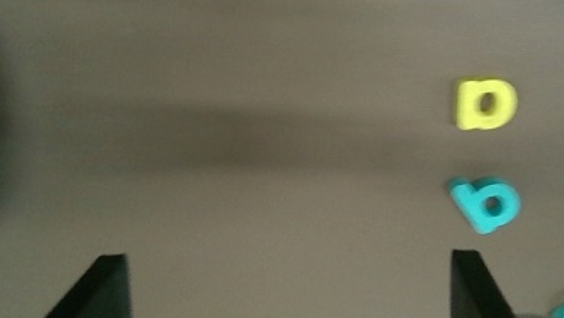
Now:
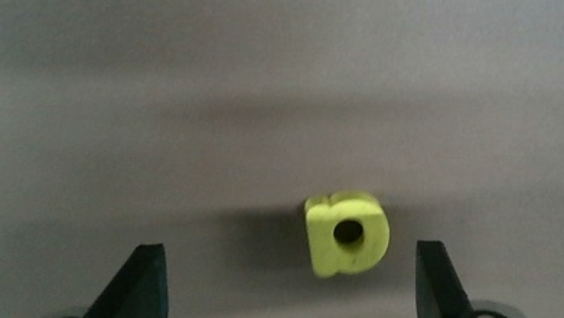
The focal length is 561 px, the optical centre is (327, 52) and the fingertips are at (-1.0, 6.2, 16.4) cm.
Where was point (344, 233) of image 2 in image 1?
[482, 103]
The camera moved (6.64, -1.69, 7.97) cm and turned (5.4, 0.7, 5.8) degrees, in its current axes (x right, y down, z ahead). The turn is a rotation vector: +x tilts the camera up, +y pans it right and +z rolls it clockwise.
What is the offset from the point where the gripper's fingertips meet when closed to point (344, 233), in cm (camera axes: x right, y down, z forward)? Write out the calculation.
In image 1: (482, 103)
Lens distortion: small
Corrected for the turn = (482, 103) rotated by (-5.4, -0.7, -5.8) degrees = (484, 141)
Disparity in x = 484 - 344 = 140 px
Pixels from centre = 484 - 327 = 157 px
Depth = (focal length * move right - pixels from centre * move ahead) / disparity = (561 * 6.64 - 157 * 7.97) / 140 = (3725.04 - 1251.29) / 140 = 2473.75 / 140 = 17.7 cm
Right of the camera = (x - centre x) * depth / focal length = (344 - 327) * 17.7 / 561 = 0.5 cm
Down from the camera = (y - centre y) * depth / focal length = (233 - 52) * 17.7 / 561 = 5.7 cm
Offset = (right, down, depth) - fingertips = (0.5, 5.7, 17.7) - (-1.0, 6.2, 16.4) = (1.5, -0.5, 1.3) cm
Between the fingers? maybe
